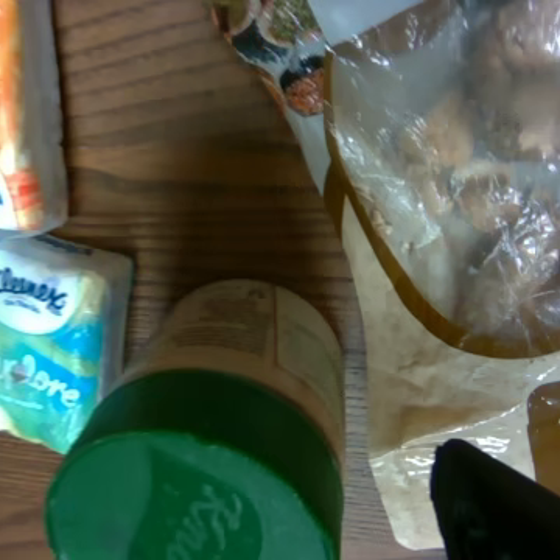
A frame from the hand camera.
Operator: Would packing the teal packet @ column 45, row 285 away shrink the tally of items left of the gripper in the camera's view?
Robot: yes
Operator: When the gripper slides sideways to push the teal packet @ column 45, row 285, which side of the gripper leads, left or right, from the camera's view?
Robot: left
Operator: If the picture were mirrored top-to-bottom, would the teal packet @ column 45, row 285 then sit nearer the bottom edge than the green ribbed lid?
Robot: yes
